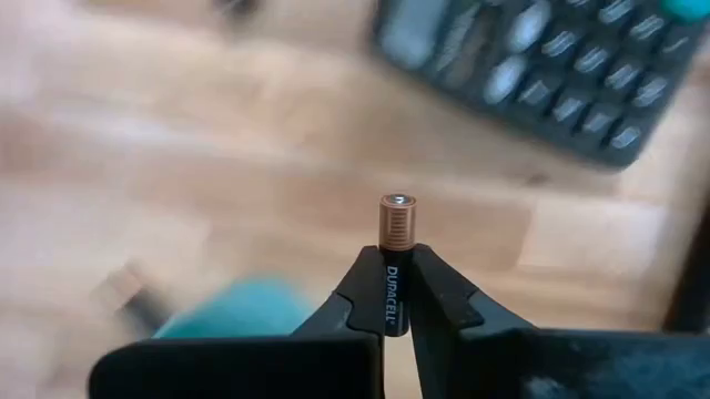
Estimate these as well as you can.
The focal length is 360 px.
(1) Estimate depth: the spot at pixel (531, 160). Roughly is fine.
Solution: 19 cm
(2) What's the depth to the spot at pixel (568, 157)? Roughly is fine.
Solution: 19 cm
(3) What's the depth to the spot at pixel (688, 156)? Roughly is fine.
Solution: 19 cm
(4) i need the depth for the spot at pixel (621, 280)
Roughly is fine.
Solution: 20 cm
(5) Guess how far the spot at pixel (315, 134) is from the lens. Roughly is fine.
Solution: 19 cm
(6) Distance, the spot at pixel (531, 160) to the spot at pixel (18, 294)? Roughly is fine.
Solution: 30 cm
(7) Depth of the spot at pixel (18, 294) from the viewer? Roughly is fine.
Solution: 21 cm
